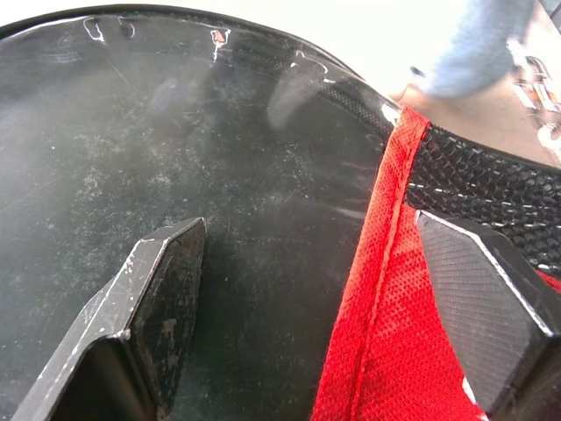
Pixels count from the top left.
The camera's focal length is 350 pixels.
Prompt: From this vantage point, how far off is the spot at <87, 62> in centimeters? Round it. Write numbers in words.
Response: Thirteen centimetres

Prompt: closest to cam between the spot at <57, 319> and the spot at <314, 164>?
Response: The spot at <57, 319>

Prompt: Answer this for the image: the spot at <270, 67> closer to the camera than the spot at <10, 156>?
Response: No

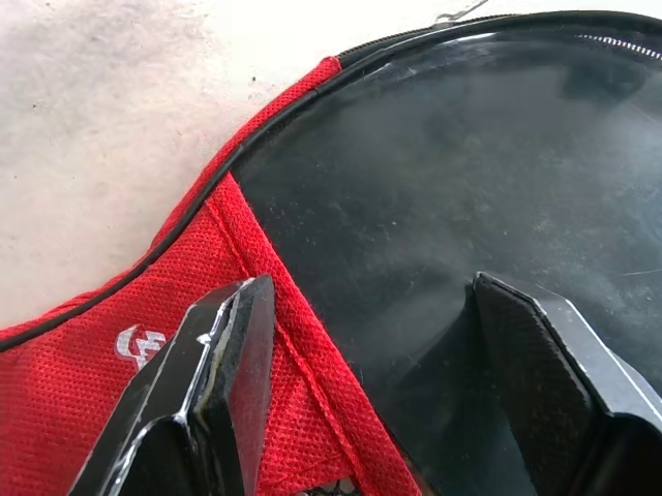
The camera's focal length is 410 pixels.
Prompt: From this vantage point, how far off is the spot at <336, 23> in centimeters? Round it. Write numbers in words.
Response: Sixteen centimetres

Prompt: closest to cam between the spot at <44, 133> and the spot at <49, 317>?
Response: The spot at <49, 317>

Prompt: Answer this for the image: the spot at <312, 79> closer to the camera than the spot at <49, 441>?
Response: No

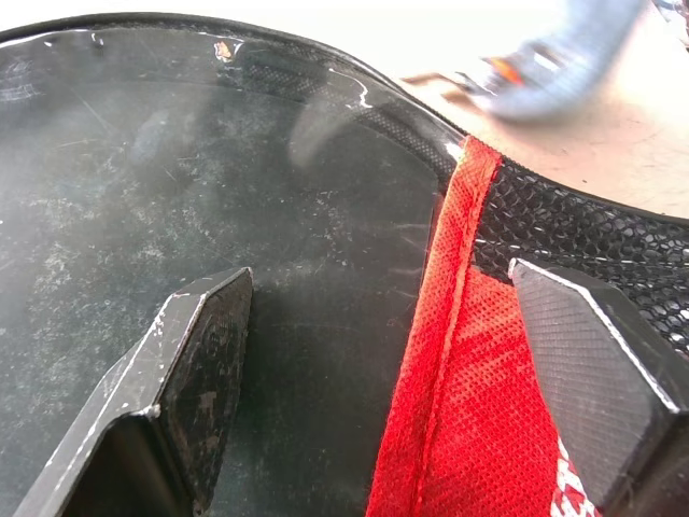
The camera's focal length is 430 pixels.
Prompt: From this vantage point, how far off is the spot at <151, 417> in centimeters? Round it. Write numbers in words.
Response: Six centimetres

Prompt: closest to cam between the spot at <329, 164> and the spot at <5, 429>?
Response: The spot at <5, 429>

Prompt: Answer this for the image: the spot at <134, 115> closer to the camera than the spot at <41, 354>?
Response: No

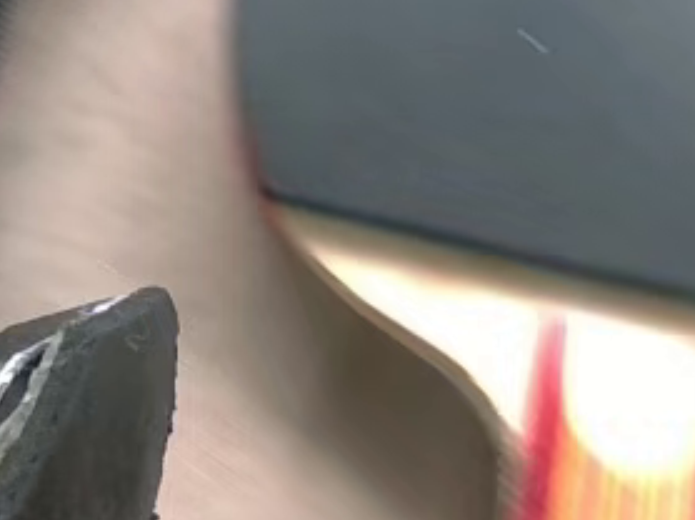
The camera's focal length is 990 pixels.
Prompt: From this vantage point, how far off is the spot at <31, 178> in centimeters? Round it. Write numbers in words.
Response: Fifteen centimetres

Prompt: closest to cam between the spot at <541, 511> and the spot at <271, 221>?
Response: The spot at <541, 511>

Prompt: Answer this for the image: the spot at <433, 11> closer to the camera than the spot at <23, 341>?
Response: No

